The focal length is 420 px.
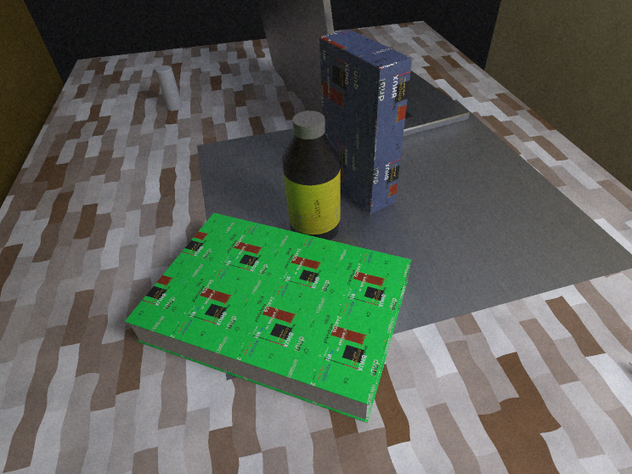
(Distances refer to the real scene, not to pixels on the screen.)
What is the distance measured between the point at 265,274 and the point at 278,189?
0.571ft

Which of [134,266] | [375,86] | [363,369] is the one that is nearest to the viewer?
[363,369]

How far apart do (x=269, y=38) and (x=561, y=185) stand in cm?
53.1

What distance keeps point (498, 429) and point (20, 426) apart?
372 millimetres

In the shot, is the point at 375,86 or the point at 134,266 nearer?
the point at 375,86

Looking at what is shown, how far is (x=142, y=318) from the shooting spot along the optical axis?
36.3 centimetres

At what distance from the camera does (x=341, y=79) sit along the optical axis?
42.8 centimetres

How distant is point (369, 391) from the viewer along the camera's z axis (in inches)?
12.11

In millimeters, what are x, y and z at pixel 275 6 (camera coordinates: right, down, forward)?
(-60, -345, 619)

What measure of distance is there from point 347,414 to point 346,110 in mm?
299

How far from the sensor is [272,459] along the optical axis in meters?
0.309

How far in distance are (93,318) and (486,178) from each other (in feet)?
1.565

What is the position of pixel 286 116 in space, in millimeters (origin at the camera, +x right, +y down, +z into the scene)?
(-47, -194, 669)

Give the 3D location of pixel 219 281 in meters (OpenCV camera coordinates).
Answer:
(-0.089, 0.041, 0.388)

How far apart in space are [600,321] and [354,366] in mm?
238

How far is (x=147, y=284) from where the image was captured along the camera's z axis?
0.433 meters

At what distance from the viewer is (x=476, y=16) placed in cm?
246.5

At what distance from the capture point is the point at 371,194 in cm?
47.2

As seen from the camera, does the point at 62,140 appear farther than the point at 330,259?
Yes

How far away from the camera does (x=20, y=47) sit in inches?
29.76

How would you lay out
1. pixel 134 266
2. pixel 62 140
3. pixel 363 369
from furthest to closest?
1. pixel 62 140
2. pixel 134 266
3. pixel 363 369

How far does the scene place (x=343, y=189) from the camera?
20.70 inches
